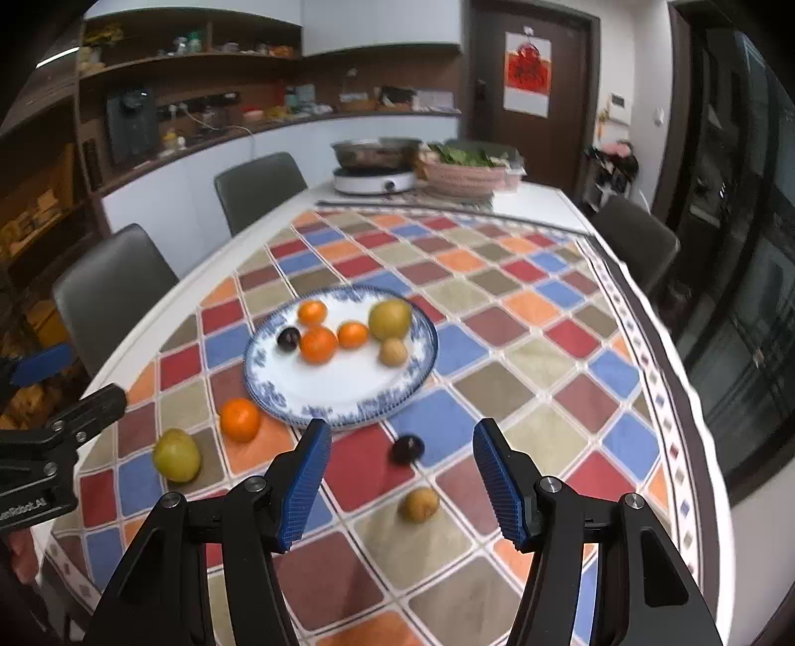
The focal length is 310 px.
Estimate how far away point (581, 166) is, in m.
1.68
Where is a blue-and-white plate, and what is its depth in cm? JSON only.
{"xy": [348, 393], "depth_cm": 29.3}
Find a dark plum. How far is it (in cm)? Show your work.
Position in the image: (408, 448)
Edges: (389, 449), (424, 449)
Size in pixels = 424 − 389 = 35 px
True size ≈ 2.8 cm
Depth = focal length × true size / size in pixels = 310 × 2.8 / 35 = 24.8 cm
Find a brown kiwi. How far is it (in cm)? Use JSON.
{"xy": [419, 505], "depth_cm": 19.5}
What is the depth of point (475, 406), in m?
0.28
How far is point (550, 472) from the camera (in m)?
0.23
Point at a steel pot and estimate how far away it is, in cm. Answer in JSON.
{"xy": [377, 154], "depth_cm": 67.2}
